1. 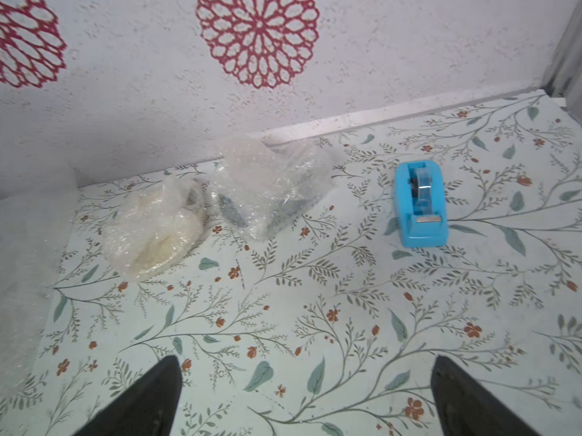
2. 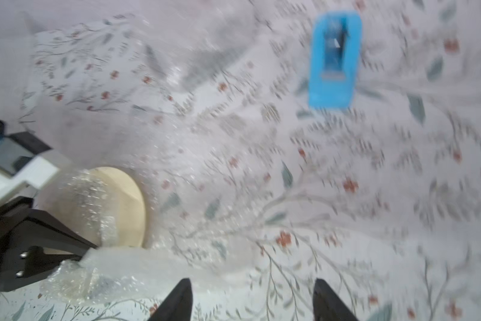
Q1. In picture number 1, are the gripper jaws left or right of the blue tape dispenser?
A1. left

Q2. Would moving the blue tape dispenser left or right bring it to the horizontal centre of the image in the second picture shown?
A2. left

